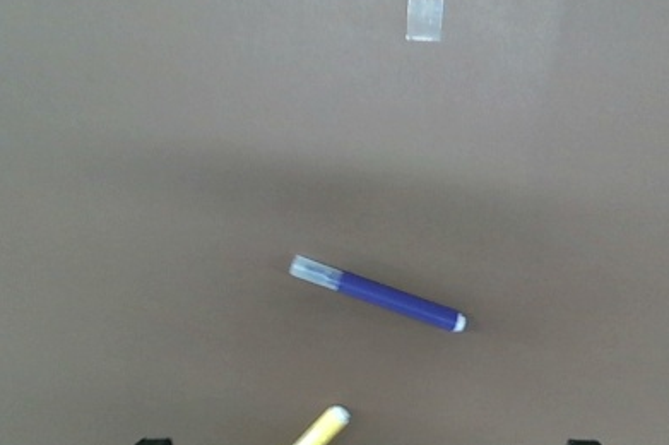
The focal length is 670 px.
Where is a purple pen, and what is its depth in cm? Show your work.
Location: (307, 269)
Opposite edges: (291, 264), (465, 324)
Apparent size = √((465 - 291)² + (324 - 264)²) = 184 px
True size ≈ 13.6 cm
Distance from the camera = focal length × true size / apparent size = 670 × 13.6 / 184 = 49.5 cm
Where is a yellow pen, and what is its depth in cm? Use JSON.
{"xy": [332, 420], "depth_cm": 50.5}
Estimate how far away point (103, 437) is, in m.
0.520
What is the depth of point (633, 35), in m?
0.459
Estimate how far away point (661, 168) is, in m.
0.478
